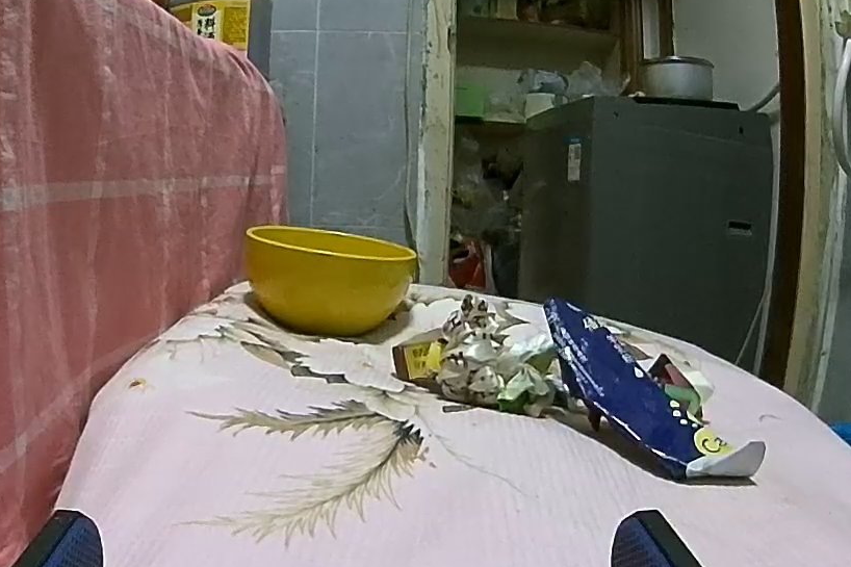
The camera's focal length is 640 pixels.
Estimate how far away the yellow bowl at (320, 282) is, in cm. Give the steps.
True size ≈ 12.0 cm
Edges: (247, 271), (404, 294)
Size in the image = √((404 - 247)² + (294 - 271)²) = 159 px
Depth = focal length · true size / size in the image = 640 · 12.0 / 159 = 48.3 cm
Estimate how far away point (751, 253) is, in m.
1.266
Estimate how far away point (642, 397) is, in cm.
29.6
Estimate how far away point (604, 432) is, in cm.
31.1
